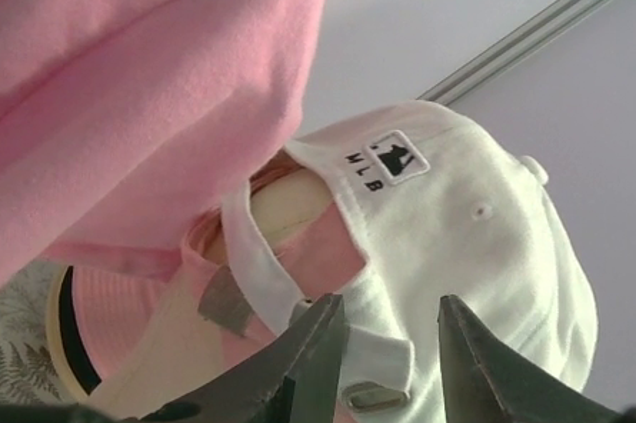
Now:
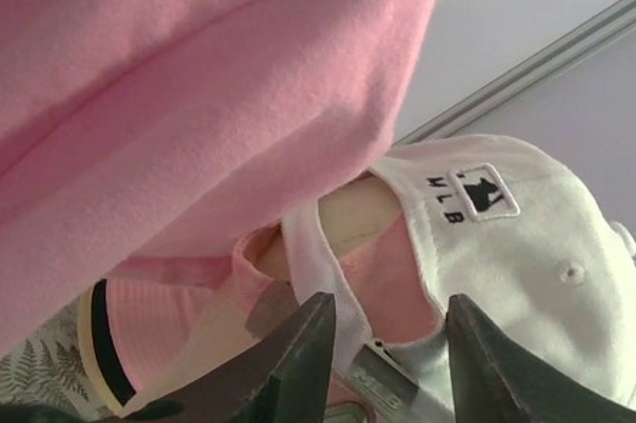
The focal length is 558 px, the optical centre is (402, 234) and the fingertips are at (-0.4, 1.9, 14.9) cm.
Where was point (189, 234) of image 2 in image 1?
[137, 215]
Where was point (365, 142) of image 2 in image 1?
[275, 118]
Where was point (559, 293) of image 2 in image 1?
[474, 232]
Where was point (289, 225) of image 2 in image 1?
[226, 213]
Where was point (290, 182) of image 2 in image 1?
[218, 157]
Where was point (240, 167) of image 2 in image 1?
[167, 142]
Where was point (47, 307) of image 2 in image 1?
[0, 268]
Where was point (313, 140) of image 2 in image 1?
[231, 118]
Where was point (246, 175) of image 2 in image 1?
[174, 149]
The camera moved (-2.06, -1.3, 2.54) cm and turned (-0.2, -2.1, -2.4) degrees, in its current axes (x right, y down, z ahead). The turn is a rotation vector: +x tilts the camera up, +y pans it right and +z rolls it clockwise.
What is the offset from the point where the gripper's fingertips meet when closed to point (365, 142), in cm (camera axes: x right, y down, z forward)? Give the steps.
Same point in image 1: (275, 118)
Lens distortion: small
With the camera's turn undone = (275, 118) rotated by (0.2, 2.1, 2.4) degrees = (301, 112)
Shift in x = 301 − 365 = -64 px
Pixels from centre = 301 − 402 = -101 px
Depth = (focal length × move right − pixels from centre × move ahead) ÷ shift = (558 × (-2.06) − (-101) × 2.54) ÷ (-64) = (-1149.48 − (-256.54)) ÷ (-64) = -892.94 ÷ (-64) = 14.0 cm
Right of the camera = (x − centre x) × depth ÷ focal length = (365 − 402) × 14.0 ÷ 558 = -0.9 cm
Down from the camera = (y − centre y) × depth ÷ focal length = (142 − 234) × 14.0 ÷ 558 = -2.3 cm
From the fingertips = (right, down, depth) − fingertips = (-0.9, -2.3, 14.0) − (-0.4, 1.9, 14.9) = (-0.5, -4.2, -0.9) cm
If I closed now, would that point be between the fingertips? no
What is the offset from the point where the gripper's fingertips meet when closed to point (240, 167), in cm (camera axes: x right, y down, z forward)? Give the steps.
Same point in image 1: (167, 142)
Lens distortion: small
With the camera's turn undone = (167, 142) rotated by (0.2, 2.1, 2.4) degrees = (195, 132)
Shift in x = 195 − 240 = -45 px
Pixels from centre = 195 − 402 = -207 px
Depth = (focal length × move right − pixels from centre × move ahead) ÷ shift = (558 × (-2.06) − (-207) × 2.54) ÷ (-45) = (-1149.48 − (-525.78)) ÷ (-45) = -623.7 ÷ (-45) = 13.9 cm
Right of the camera = (x − centre x) × depth ÷ focal length = (240 − 402) × 13.9 ÷ 558 = -4.0 cm
Down from the camera = (y − centre y) × depth ÷ focal length = (167 − 234) × 13.9 ÷ 558 = -1.7 cm
From the fingertips = (right, down, depth) − fingertips = (-4.0, -1.7, 13.9) − (-0.4, 1.9, 14.9) = (-3.6, -3.6, -1.0) cm
If I closed now, would that point be between the fingertips? no
